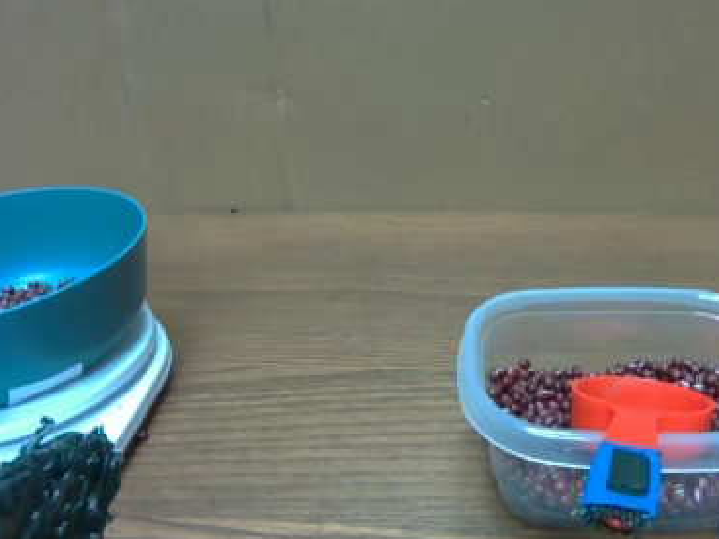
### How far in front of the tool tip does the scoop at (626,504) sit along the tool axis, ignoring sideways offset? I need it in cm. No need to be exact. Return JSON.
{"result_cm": 7}

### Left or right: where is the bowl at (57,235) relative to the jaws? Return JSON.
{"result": "left"}

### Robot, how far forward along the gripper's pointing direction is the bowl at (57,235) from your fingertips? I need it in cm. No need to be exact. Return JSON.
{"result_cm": 31}

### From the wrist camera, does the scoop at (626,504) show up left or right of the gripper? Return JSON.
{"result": "right"}

